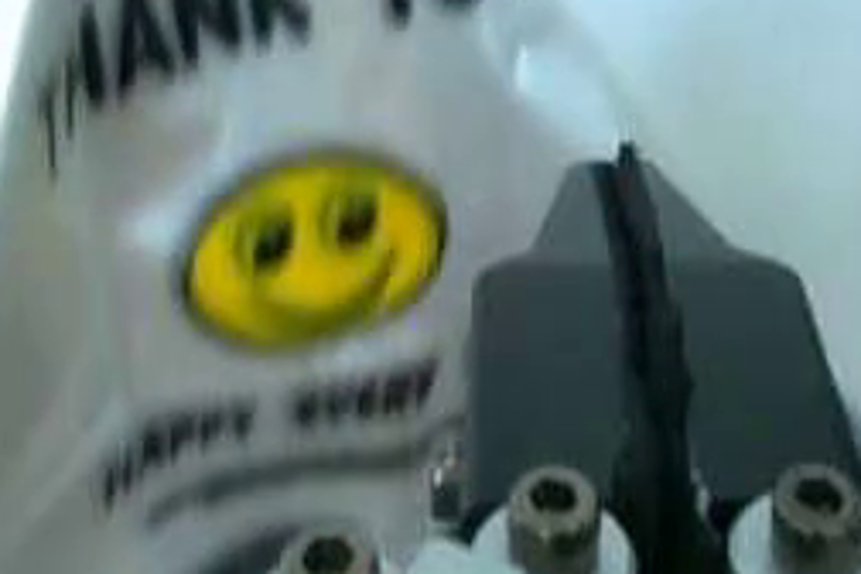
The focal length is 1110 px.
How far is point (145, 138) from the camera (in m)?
0.435
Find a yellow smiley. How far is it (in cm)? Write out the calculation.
Position in the image: (326, 240)
Edges: (193, 251), (442, 251)
Span in pixels = 442 − 193 = 249 px
Real span ≈ 10.3 cm
Depth = focal length × real span / span in pixels = 1110 × 10.3 / 249 = 45.9 cm
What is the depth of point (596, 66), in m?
0.517
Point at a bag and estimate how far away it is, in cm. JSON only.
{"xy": [302, 100], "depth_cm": 45.3}
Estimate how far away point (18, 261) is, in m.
0.384
